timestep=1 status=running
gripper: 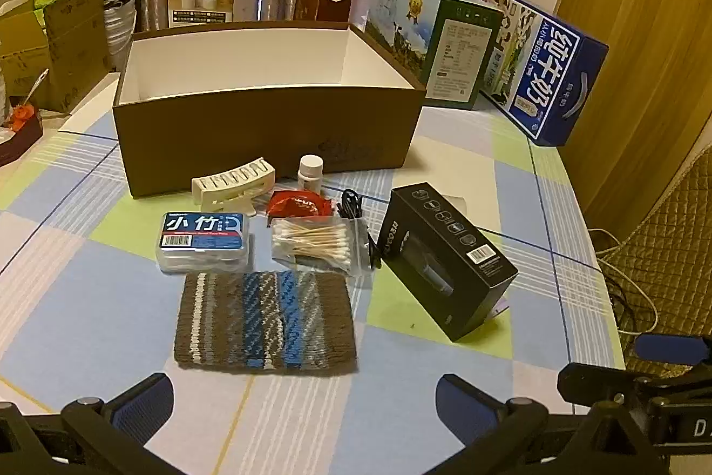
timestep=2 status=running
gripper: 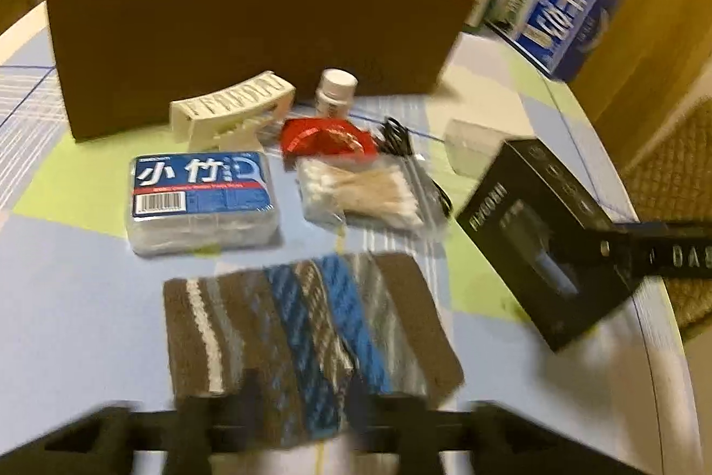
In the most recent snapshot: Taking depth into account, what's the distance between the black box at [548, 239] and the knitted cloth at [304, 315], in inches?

approx. 6.4 in

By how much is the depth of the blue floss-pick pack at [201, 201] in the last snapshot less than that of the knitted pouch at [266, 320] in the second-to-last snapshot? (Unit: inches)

4.2 in

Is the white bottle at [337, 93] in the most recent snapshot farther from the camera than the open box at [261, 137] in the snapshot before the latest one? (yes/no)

no

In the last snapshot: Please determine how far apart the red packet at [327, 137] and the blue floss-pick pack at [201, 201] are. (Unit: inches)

approx. 4.2 in

